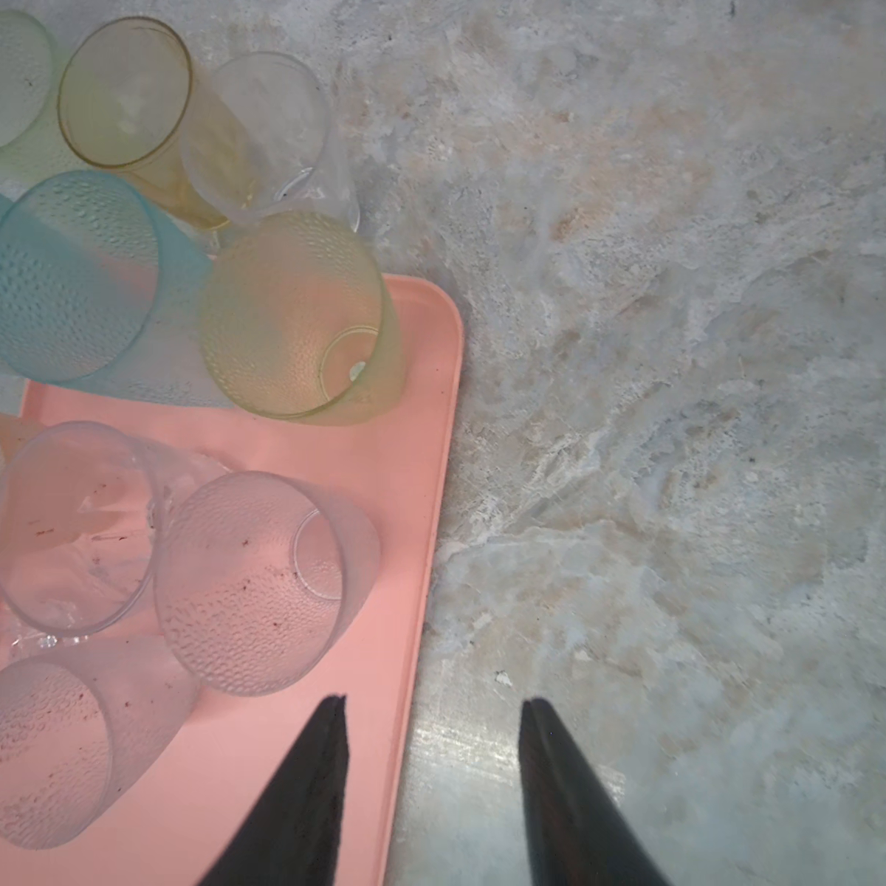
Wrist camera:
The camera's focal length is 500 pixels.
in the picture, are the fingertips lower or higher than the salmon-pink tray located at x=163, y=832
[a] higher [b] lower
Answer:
a
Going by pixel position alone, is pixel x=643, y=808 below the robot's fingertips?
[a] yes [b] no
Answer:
a
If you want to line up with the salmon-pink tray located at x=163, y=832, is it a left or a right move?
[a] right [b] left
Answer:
b
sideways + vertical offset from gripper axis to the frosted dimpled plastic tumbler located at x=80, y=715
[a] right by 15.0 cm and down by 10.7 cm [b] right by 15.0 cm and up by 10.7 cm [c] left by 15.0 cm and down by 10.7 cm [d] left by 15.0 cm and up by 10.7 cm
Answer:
c
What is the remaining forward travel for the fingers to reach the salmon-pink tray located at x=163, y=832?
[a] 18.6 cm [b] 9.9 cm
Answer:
b
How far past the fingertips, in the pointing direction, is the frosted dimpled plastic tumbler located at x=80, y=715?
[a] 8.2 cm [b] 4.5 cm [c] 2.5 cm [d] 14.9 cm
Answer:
a
